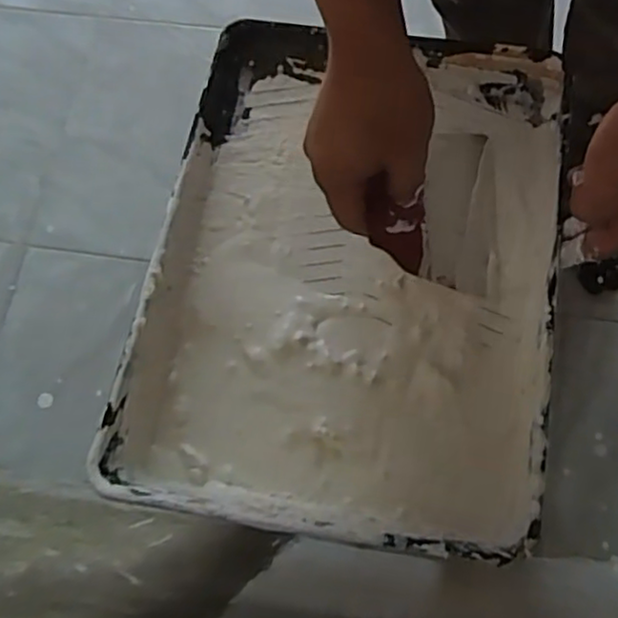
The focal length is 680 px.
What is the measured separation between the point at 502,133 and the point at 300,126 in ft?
0.513

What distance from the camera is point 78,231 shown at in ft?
3.510

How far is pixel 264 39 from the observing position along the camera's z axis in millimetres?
529

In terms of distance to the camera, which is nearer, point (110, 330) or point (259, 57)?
point (259, 57)

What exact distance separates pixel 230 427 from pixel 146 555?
0.215 meters

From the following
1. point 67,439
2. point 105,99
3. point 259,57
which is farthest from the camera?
point 105,99

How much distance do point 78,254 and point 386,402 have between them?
27.85 inches

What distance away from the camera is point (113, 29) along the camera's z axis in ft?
3.659

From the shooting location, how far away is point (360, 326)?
19.82 inches

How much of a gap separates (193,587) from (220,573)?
0.185 feet

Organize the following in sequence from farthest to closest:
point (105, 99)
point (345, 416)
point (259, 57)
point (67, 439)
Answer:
1. point (105, 99)
2. point (67, 439)
3. point (259, 57)
4. point (345, 416)

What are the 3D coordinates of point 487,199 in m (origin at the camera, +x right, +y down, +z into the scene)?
(0.132, -0.080, 0.490)

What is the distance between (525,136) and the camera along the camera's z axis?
0.494 meters

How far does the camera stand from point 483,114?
501mm

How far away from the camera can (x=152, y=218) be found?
1060 millimetres

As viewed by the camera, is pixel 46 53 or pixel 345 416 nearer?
pixel 345 416

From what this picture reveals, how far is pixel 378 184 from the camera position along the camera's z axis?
0.446 m

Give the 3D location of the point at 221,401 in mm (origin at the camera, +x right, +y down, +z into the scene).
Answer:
(-59, 62, 513)

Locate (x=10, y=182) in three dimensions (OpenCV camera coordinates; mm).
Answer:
(-444, -197, 1094)

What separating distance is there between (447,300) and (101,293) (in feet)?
2.241

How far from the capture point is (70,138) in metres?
1.104

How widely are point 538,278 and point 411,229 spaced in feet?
0.335

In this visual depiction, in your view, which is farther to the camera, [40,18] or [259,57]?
[40,18]
